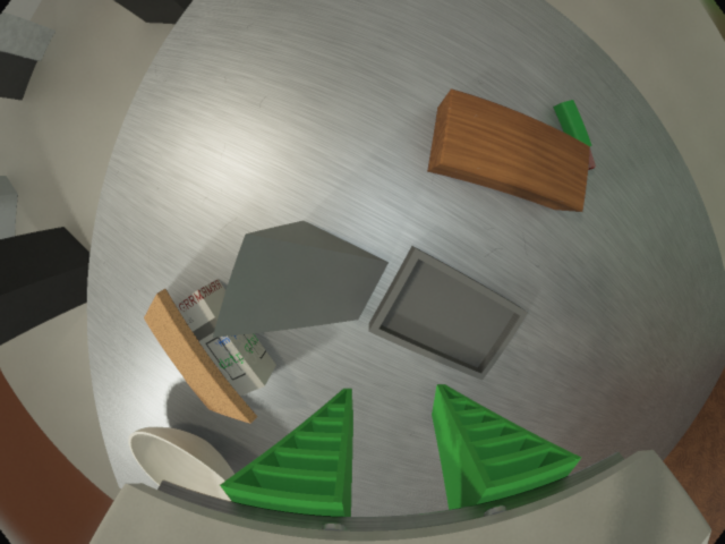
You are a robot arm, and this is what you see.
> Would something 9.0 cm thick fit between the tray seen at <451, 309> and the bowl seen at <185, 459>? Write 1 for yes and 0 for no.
1
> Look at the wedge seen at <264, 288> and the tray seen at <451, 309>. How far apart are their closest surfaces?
0.7 cm.
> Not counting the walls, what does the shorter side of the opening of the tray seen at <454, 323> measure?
4.7 cm.
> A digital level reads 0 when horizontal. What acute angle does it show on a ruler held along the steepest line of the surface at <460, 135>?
0 deg.
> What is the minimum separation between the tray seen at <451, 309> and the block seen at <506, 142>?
4.5 cm.
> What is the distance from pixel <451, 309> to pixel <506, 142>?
10.4 cm.
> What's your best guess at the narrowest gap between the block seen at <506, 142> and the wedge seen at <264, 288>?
5.8 cm.
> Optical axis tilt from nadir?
13 deg.
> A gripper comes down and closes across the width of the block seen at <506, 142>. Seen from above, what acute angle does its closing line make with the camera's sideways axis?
85 deg.
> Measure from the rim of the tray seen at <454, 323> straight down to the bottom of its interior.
0.8 cm.
